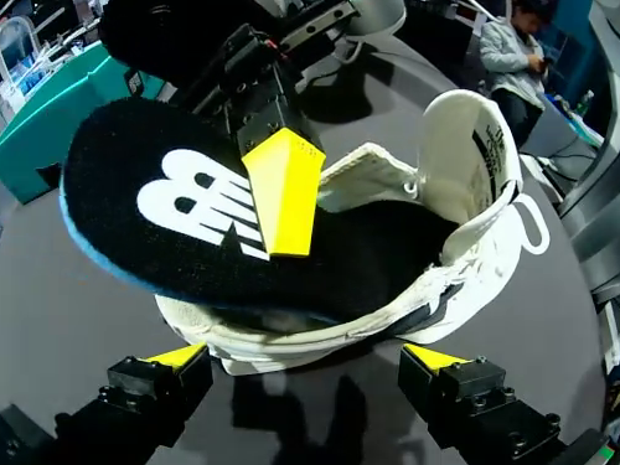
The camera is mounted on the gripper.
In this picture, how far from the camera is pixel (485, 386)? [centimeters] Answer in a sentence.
Pixel (485, 386) appears at a camera distance of 5.9 centimeters.
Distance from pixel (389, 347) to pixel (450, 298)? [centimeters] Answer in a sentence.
Pixel (450, 298) and pixel (389, 347) sit about 6.7 centimeters from each other.
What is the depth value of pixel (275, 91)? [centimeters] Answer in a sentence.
Pixel (275, 91) sits 8.7 centimeters from the camera.
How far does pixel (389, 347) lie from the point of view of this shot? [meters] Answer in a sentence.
In camera coordinates, pixel (389, 347) has a depth of 0.185 meters.
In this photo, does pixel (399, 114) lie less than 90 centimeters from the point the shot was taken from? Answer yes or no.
Yes
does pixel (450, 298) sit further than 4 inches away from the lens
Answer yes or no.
Yes
